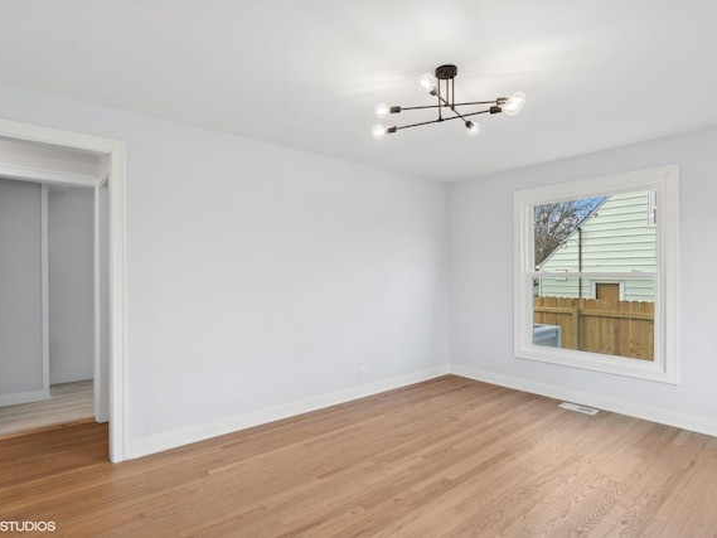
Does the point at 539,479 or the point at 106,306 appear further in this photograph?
the point at 106,306

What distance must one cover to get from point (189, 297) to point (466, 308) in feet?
11.0

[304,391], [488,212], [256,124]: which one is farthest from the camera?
[488,212]

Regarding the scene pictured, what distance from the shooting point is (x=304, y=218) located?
3.95m

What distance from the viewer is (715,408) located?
3367mm

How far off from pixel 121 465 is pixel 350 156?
323cm

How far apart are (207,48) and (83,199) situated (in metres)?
4.08

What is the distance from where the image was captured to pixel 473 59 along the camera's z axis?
7.46 ft

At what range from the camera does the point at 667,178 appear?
11.8 ft

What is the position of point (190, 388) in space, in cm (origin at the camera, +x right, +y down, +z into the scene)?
(-133, 95, 325)

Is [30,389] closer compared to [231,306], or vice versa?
[231,306]

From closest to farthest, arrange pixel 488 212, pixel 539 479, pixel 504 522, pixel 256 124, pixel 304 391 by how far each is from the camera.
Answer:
pixel 504 522 < pixel 539 479 < pixel 256 124 < pixel 304 391 < pixel 488 212

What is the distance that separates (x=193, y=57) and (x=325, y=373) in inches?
116

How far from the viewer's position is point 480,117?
10.2ft

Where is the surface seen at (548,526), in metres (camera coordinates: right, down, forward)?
(1.01, 1.36, 2.20)

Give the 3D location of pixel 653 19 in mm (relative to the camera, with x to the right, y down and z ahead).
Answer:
(1362, -1154, 1923)

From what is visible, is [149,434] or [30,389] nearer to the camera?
[149,434]

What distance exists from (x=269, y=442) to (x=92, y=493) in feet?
3.89

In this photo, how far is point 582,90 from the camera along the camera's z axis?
265 cm

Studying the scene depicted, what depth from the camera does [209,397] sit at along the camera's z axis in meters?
3.35

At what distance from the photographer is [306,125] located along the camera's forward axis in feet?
10.8

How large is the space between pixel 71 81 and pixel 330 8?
1.76m

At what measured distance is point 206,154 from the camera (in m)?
3.34
